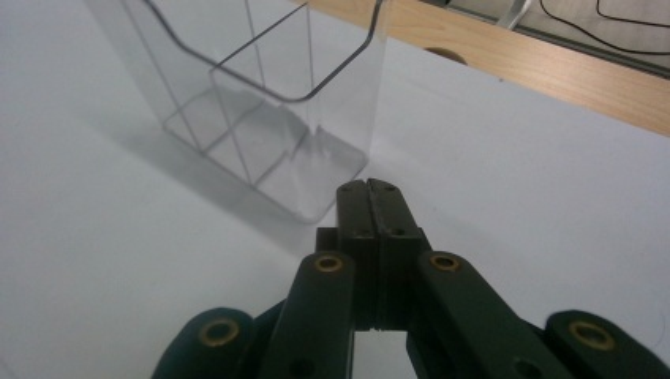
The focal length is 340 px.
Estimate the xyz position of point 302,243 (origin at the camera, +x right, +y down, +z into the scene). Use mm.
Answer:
(-16, 28, 177)

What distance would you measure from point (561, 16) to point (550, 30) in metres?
0.131

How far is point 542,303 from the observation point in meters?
0.159

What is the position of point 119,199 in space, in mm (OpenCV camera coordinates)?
(-121, 6, 191)

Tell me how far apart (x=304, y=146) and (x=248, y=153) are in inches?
1.56

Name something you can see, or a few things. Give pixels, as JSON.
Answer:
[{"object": "clear divided organiser", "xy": [269, 101]}]

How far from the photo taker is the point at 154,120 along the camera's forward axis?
224 millimetres

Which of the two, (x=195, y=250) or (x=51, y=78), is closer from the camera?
(x=195, y=250)

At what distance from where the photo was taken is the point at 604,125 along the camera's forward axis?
222 millimetres

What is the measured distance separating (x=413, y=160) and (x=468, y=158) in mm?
34

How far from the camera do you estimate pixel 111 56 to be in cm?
26.2

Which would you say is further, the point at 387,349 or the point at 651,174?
the point at 651,174

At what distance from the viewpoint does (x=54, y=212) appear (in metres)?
0.187

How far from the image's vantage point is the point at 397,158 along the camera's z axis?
0.679 feet

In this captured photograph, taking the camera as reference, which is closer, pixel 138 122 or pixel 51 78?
pixel 138 122

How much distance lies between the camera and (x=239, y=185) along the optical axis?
0.197 meters

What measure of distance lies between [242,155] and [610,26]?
1847mm

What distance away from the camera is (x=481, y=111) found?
8.99 inches
